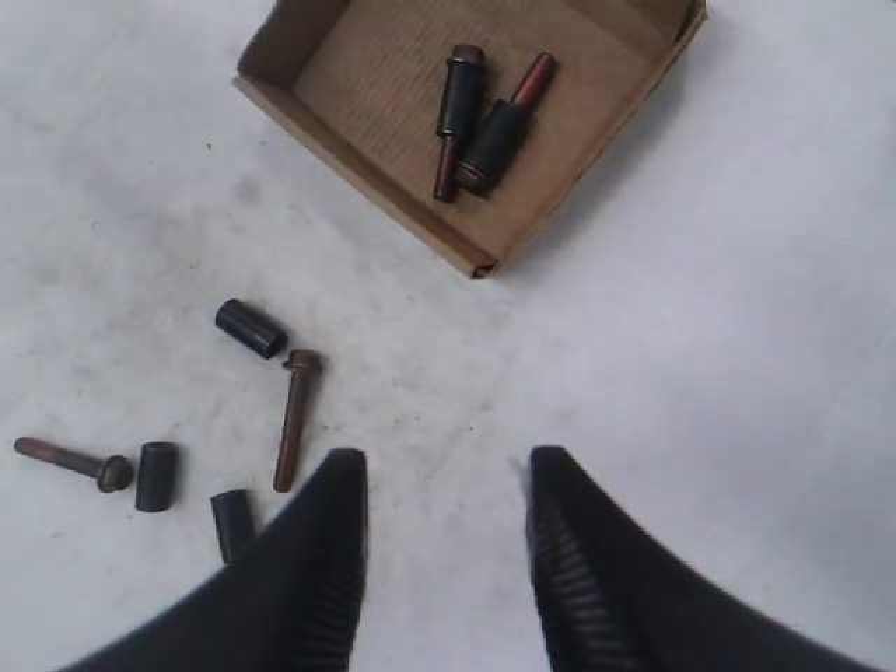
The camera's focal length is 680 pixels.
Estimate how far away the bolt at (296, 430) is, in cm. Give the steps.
Physical size ≈ 7.1 cm
Endpoints: (291, 485), (304, 349)
Size in the image = √((304 - 291)² + (485 - 349)²) = 137 px
Depth = focal length × physical size / size in the image = 680 × 7.1 / 137 = 35.2 cm
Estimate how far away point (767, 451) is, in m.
0.31
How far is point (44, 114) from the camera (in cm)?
39.2
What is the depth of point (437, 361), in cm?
34.4
